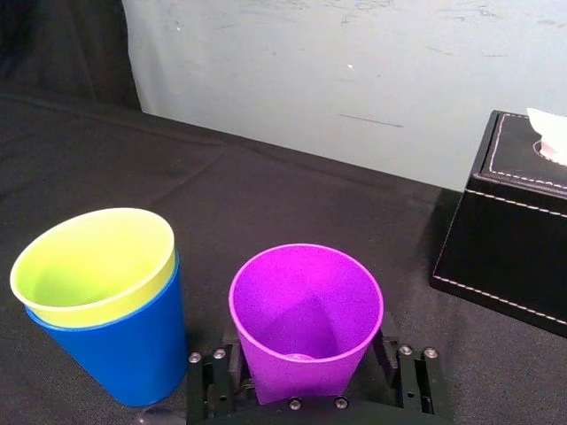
Input: what's the real distance the point at [440, 260] to the point at [200, 138]
A rough figure will do. Answer in a sentence.
Output: The direct distance between the point at [440, 260] and the point at [200, 138] works out to 34 cm.
Input: What's the depth of the point at [200, 138] in this frame? A rough figure will do. Answer in a sentence.
Output: Looking through the camera, the point at [200, 138] is about 46 cm away.
Input: Is the point at [440, 260] nearer than 20 cm to the camera or not? (Y/N)
Output: N.
Input: Please report the distance between the lens and the point at [141, 315]. A rough figure will do. Answer in a sentence.
Output: The camera depth at the point at [141, 315] is 14 cm.
Input: I need to know which of the point at [155, 119] and the point at [180, 229] is farther from the camera. Answer in a sentence.
Output: Comparing the point at [155, 119] with the point at [180, 229], the object at greater depth is the point at [155, 119].
Input: Where along the depth axis is the point at [174, 289], counting from the camera? A rough figure will do. Answer in a sentence.
Output: The point at [174, 289] is at a depth of 16 cm.
Input: Give me the depth of the point at [368, 264]. A rough figure will do. Answer in a sentence.
Output: Along the camera's viewing axis, the point at [368, 264] is 28 cm out.
